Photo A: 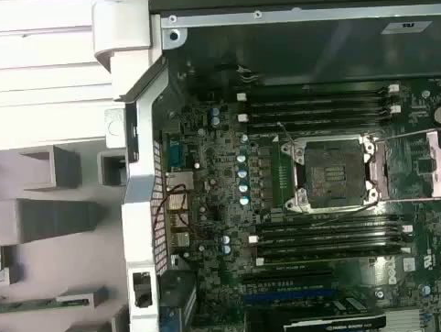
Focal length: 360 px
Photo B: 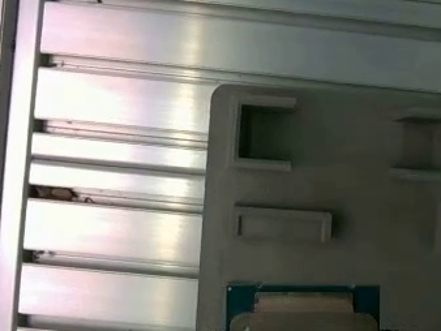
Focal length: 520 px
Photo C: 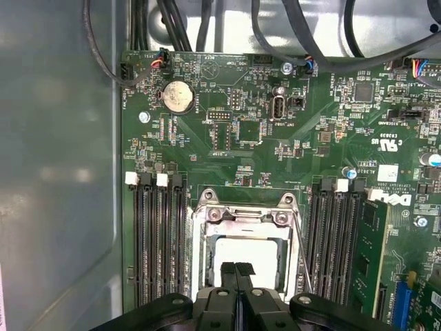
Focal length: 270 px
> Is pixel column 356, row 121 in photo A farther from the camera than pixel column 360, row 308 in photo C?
yes
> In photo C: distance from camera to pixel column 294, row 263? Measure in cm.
19.9
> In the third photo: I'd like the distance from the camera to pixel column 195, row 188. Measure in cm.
19.6
